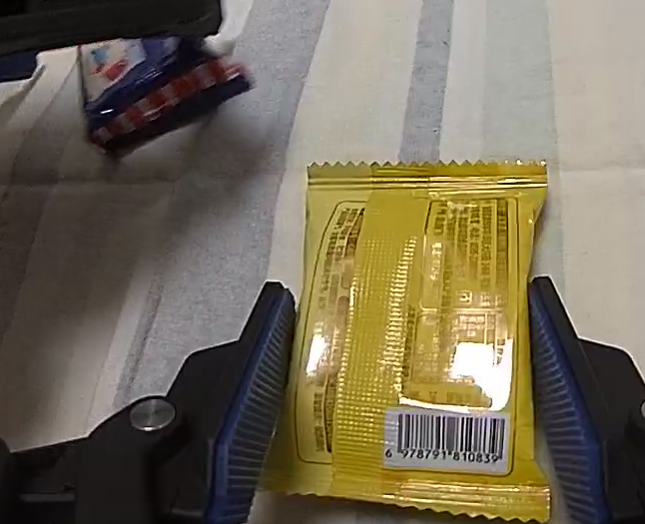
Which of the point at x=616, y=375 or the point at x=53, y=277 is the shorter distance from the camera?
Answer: The point at x=616, y=375, it seems.
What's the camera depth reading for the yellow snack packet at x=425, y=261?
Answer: It's about 122 mm away.
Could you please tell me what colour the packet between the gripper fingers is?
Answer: The packet between the gripper fingers is yellow.
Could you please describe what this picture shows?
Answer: A shiny wrapped packet with a barcode lies between two gripper fingers on a striped cloth, with another small packet near the top left.
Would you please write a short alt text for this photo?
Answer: Gripper fingers on either side of a sealed packet on a striped cloth.
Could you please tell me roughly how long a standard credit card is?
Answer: A standard credit card is about 8.6 centimetres long.
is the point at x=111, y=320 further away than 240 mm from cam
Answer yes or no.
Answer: No.
